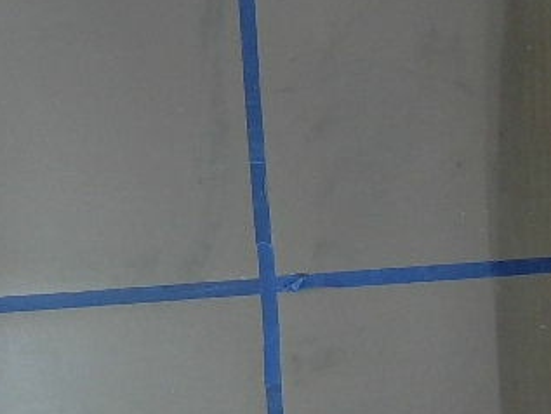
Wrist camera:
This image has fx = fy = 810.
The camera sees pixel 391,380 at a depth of 50.6 cm.
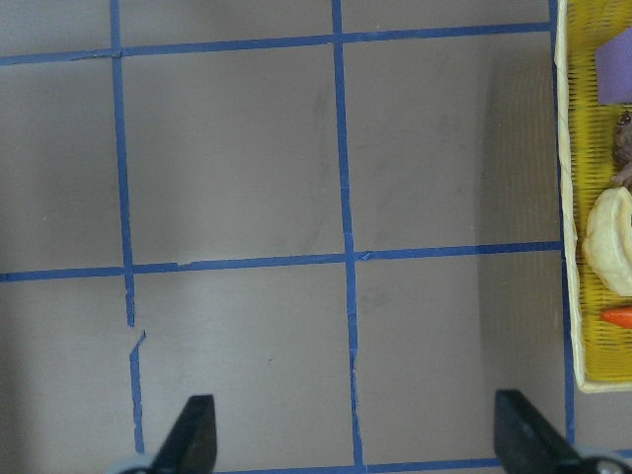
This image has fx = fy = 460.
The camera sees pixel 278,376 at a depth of 51.0 cm.
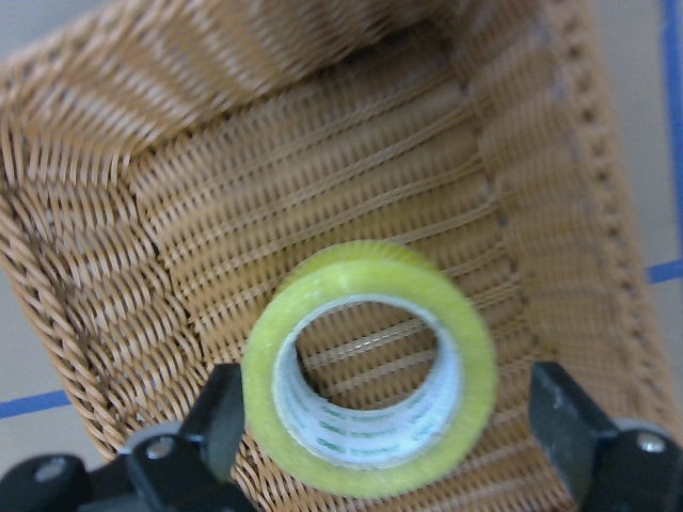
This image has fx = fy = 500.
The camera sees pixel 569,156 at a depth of 19.9 cm.
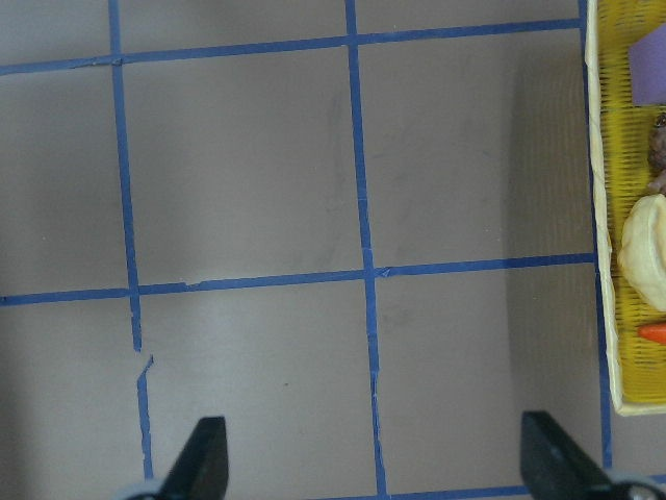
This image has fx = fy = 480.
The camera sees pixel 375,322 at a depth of 50.1 cm.
